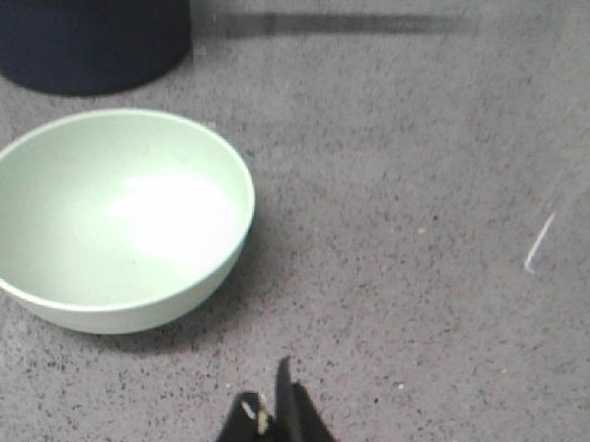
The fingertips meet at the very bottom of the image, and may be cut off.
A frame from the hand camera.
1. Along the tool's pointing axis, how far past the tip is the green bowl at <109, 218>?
0.239 metres.
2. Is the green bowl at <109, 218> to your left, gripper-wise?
Yes.
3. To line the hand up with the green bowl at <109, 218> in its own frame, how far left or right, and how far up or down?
Left: 0.094 metres, down: 0.021 metres.
